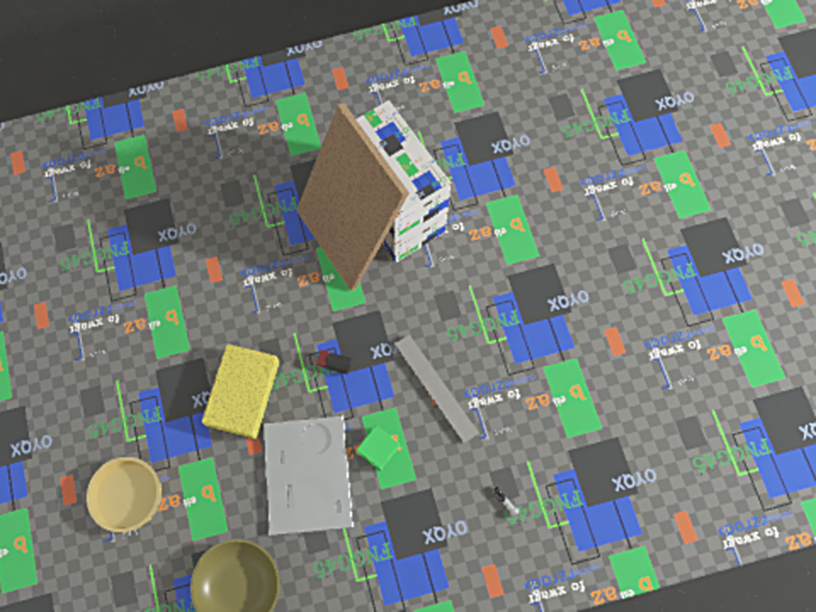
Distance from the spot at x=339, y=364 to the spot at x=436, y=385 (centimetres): 11.7 cm
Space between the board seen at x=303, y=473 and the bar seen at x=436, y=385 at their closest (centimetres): 10.0 cm
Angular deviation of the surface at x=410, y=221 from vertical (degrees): 0 degrees
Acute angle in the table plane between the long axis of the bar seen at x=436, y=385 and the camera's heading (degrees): 35 degrees
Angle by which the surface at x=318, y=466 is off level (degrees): 0 degrees
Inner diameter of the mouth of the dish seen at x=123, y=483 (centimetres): 7.7 cm
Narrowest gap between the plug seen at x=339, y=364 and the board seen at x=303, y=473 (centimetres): 4.9 cm
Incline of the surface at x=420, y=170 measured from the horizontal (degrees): 0 degrees
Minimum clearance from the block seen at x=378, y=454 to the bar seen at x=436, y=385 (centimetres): 6.3 cm
